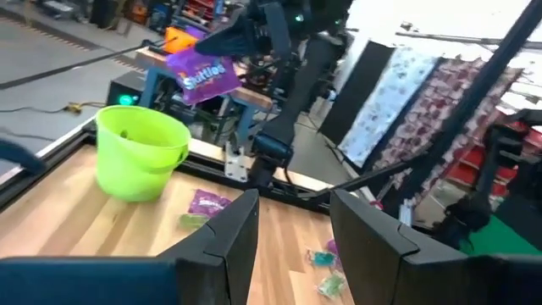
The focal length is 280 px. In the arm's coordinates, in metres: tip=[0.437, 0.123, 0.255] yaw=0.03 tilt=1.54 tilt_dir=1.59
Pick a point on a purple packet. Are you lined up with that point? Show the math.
Purple packet: at (203, 78)
Where the gripper would land if it went straight down: below the picture
Error right in the picture ≈ -0.106 m
Error up in the picture ≈ 0.291 m
Picture right, in the arm's axes = (cos(yaw), sin(yaw)) = (cos(0.03), sin(0.03)) = (1.000, 0.030)
Picture up, in the arm's axes = (-sin(yaw), cos(yaw)) = (-0.030, 1.000)
Move = error right · picture right + error up · picture up = -0.106 · (1.000, 0.030) + 0.291 · (-0.030, 1.000) = (-0.115, 0.288) m
New position = tip + move = (0.437, 0.123) + (-0.115, 0.288) = (0.322, 0.411) m
Distance to move = √((-0.115)² + 0.288²) = 0.310 m
Lined up (within 0.02 m)? 0.310 ≥ 0.02, so no
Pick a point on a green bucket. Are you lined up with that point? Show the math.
Green bucket: at (139, 152)
Where the gripper would land if it went straight down: below the picture
Error right in the picture ≈ -0.162 m
Error up in the picture ≈ 0.276 m
Picture right, in the arm's axes = (cos(yaw), sin(yaw)) = (cos(0.03), sin(0.03)) = (1.000, 0.030)
Picture up, in the arm's axes = (-sin(yaw), cos(yaw)) = (-0.030, 1.000)
Move = error right · picture right + error up · picture up = -0.162 · (1.000, 0.030) + 0.276 · (-0.030, 1.000) = (-0.170, 0.271) m
New position = tip + move = (0.437, 0.123) + (-0.170, 0.271) = (0.267, 0.394) m
Distance to move = √((-0.170)² + 0.271²) = 0.320 m
Lined up (within 0.02 m)? 0.320 ≥ 0.02, so no
